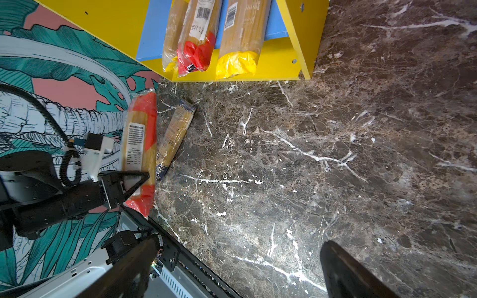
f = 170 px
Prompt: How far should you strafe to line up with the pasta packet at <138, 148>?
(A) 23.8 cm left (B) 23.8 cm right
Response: A

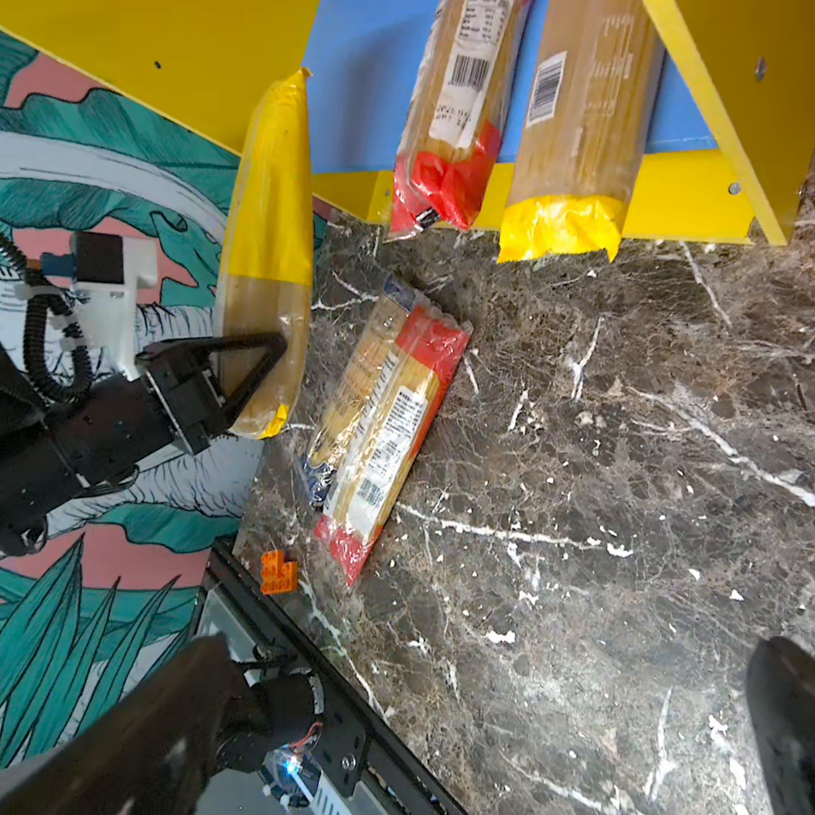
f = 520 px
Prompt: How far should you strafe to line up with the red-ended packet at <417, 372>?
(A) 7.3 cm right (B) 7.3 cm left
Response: B

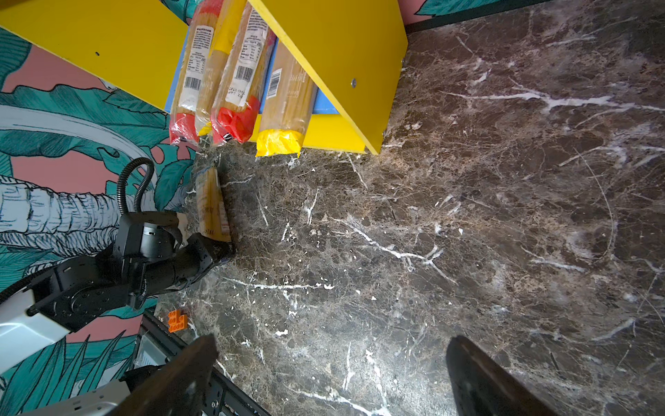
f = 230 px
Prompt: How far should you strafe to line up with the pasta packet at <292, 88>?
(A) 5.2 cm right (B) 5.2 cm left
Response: B

